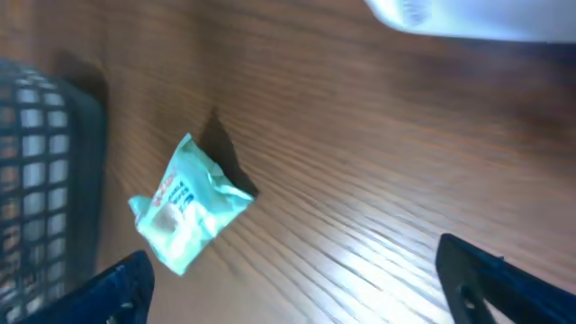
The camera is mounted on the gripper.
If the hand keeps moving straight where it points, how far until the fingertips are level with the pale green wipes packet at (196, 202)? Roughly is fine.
About 4 in
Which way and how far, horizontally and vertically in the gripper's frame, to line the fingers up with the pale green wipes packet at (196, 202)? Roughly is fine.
Left: 3 in, down: 2 in
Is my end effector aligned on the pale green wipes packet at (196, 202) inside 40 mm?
No
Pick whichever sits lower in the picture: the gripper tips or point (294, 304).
Point (294, 304)
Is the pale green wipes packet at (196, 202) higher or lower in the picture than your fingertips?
Higher
